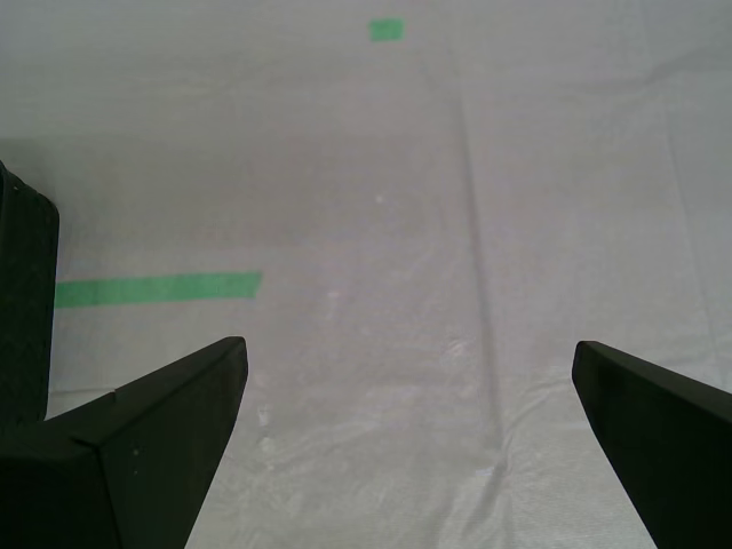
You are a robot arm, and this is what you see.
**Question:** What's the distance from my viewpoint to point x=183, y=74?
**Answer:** 0.353 m

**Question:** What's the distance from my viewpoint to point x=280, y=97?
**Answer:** 0.352 m

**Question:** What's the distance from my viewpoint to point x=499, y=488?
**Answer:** 0.298 m

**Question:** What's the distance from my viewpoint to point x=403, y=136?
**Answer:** 0.348 m

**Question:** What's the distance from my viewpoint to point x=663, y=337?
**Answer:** 0.323 m

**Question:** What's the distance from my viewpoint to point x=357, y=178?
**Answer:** 0.340 m

